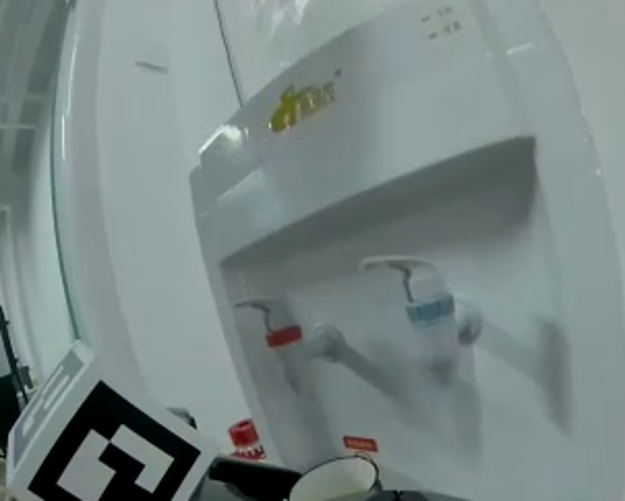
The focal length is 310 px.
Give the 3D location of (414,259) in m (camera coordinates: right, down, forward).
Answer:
(0.046, 0.003, 0.139)

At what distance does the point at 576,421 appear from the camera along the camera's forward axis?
10.8 cm

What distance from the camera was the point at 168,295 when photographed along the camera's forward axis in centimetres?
70.4

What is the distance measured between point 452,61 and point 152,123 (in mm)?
832

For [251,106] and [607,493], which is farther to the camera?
[251,106]

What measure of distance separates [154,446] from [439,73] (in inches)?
8.27

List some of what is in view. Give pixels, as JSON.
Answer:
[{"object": "cup", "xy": [334, 475]}]

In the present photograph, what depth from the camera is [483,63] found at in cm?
13.2

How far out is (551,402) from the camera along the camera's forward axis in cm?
12.8

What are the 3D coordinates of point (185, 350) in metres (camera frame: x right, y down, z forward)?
(-0.289, 0.207, 0.680)

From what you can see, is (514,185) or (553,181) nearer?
(553,181)

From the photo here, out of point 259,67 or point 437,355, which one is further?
point 259,67

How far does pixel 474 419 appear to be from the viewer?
163 millimetres

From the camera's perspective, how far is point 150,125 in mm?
789

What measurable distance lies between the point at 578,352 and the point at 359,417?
0.172m

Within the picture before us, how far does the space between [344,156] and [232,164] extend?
0.103 metres

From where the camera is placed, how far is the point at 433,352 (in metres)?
0.134

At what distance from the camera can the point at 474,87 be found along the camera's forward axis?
0.135m
